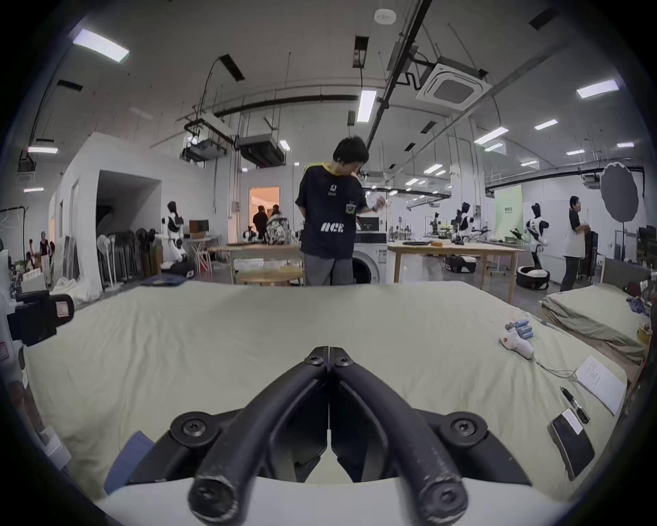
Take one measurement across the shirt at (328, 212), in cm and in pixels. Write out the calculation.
Actual span ≈ 44.9 cm
Edges: (295, 203), (355, 221)
Span in the image = √((355 − 295)² + (221 − 203)²) = 63 px
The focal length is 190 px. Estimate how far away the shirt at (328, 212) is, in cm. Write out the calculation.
Distance = focal length × actual span ÷ span in the image = 190 × 44.9 ÷ 63 = 135.4 cm
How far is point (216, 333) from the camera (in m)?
0.500
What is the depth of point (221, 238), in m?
5.566
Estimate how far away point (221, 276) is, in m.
3.525
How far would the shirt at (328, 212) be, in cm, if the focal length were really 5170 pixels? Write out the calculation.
Distance = focal length × actual span ÷ span in the image = 5170 × 44.9 ÷ 63 = 3684.7 cm
